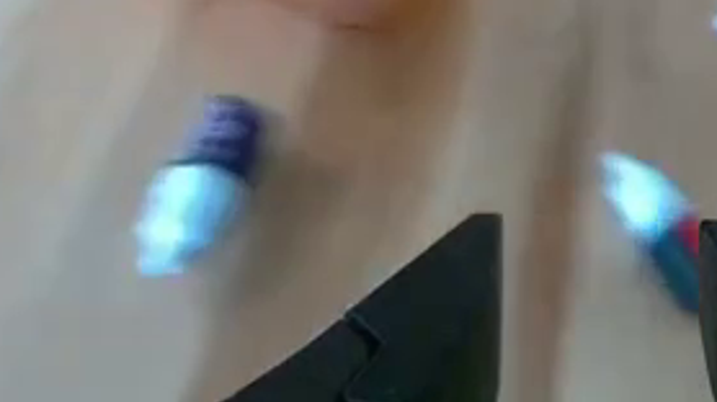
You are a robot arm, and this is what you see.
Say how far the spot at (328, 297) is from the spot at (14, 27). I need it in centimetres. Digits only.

12.7

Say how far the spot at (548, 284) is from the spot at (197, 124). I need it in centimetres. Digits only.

10.9

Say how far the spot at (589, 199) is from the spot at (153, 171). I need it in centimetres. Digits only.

12.2

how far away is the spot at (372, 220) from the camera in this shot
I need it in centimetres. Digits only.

23.6

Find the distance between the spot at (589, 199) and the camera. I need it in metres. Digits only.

0.240

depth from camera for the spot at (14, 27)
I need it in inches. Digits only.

10.5

